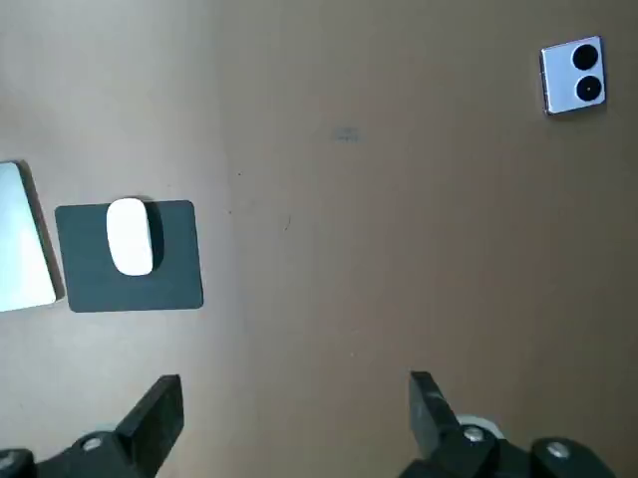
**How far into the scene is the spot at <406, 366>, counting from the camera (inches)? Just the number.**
23.2

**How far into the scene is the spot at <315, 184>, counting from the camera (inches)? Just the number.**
21.6

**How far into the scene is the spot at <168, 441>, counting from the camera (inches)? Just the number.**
4.9

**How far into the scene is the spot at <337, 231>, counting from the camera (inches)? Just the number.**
22.0

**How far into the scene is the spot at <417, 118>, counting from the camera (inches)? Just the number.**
20.9

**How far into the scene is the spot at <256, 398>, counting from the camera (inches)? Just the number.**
23.8

